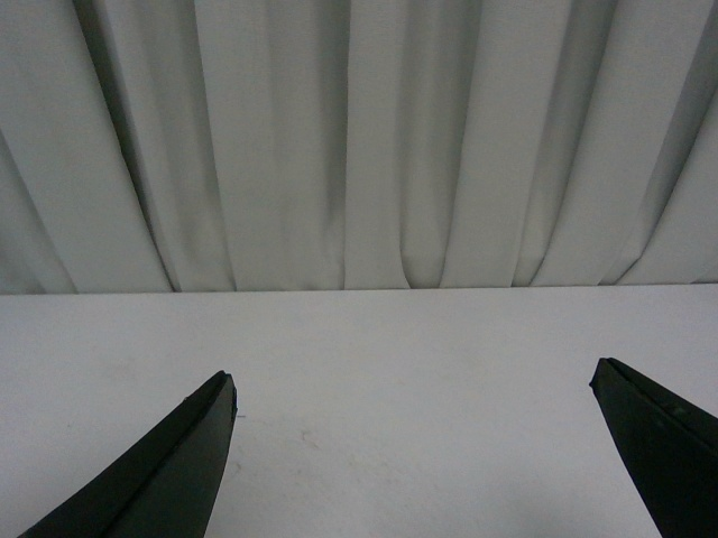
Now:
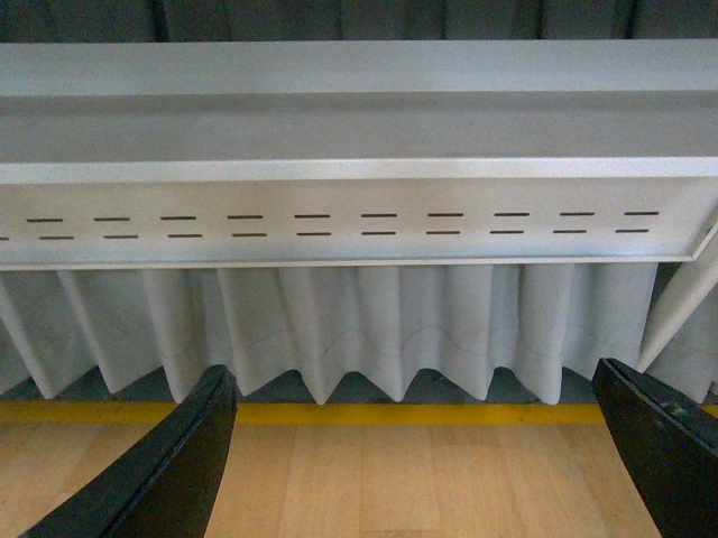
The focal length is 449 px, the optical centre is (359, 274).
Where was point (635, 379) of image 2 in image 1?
on the gripper
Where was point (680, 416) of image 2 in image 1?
on the gripper
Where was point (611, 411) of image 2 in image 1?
on the gripper
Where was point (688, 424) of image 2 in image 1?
on the gripper
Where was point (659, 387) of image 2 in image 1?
on the gripper
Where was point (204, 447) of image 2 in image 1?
on the gripper
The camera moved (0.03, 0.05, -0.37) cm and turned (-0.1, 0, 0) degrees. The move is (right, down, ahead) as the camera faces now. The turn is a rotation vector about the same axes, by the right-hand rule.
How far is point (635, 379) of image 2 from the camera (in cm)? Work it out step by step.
Same point in image 1: it moves with the camera, so can't triangulate
Depth by eye ≈ 8.7 cm
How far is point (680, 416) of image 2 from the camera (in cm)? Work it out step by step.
Same point in image 1: it moves with the camera, so can't triangulate
Depth by eye ≈ 7.6 cm
